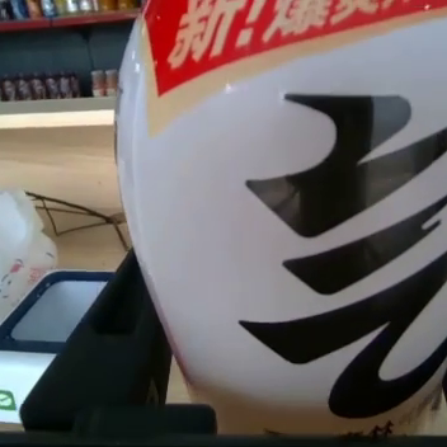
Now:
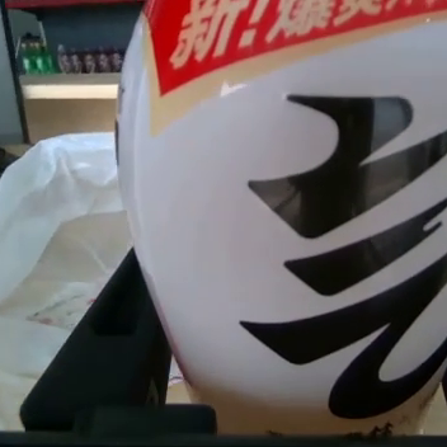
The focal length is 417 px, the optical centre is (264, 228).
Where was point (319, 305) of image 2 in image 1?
moved
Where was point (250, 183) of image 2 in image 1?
moved
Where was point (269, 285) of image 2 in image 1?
moved
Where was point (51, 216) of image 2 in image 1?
out of view
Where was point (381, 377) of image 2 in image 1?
on the gripper
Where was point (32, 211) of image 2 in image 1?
out of view
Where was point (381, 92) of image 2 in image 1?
moved
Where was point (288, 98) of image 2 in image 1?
moved
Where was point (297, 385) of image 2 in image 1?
moved
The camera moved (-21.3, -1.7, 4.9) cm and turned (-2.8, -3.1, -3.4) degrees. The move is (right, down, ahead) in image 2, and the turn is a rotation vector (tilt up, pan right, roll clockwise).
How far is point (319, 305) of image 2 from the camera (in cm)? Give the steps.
Same point in image 1: it moved, so can't triangulate
Depth by eye ≈ 6.5 cm
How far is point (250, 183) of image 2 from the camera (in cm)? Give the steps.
Same point in image 1: it moved, so can't triangulate
Depth by eye ≈ 5.7 cm
